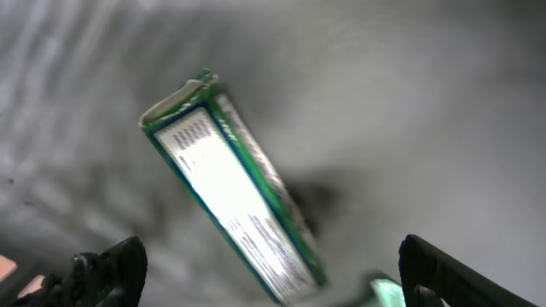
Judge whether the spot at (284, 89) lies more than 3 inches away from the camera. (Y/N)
Y

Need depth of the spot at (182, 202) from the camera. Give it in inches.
~5.3 inches

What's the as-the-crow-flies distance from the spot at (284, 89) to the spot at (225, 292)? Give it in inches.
~4.5 inches

